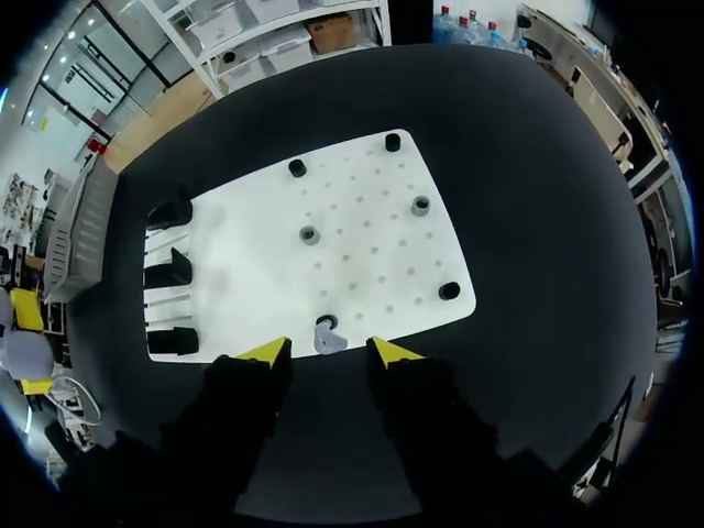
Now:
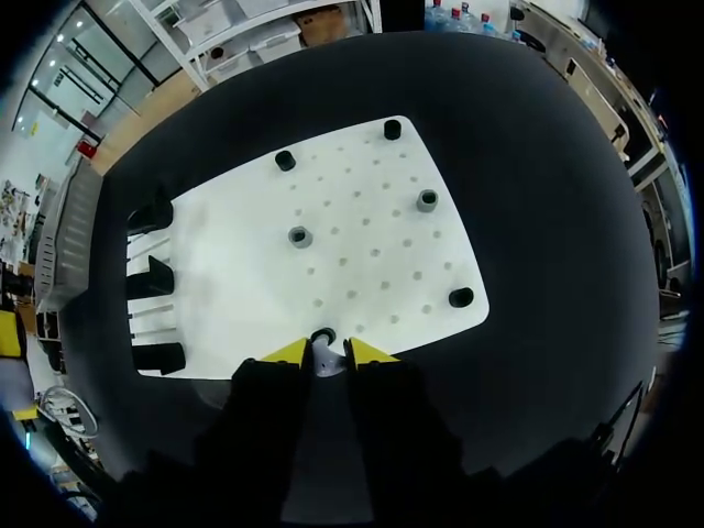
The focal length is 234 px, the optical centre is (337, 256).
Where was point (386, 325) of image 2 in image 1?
[382, 313]
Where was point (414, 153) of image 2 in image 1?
[411, 163]
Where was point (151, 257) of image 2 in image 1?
[173, 250]
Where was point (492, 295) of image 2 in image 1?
[479, 291]
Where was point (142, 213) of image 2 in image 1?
[163, 210]
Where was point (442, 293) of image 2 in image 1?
[433, 287]
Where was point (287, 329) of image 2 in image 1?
[295, 316]
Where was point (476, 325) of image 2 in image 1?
[464, 317]
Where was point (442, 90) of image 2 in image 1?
[441, 104]
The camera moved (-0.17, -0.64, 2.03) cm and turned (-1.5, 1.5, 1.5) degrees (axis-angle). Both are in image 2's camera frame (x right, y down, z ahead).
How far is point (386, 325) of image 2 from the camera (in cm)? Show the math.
Match in image 1: (382, 313)
Lens distortion: small
Corrected for the turn = (382, 313) rotated by (1.5, -1.5, -1.5) degrees = (377, 305)
Shift in y = 305 − 325 = -20 px
Pixels from centre = 305 − 256 = 49 px
Depth = (focal length × move down − pixels from centre × move ahead) ÷ shift = (234 × (-0.64) − 49 × 2.03) ÷ (-20) = (-149.76 − 99.47) ÷ (-20) = -249.23 ÷ (-20) = 12.5 cm
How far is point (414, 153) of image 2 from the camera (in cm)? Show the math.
Match in image 1: (411, 163)
Lens distortion: too large to triangulate
Depth ≈ 14.5 cm
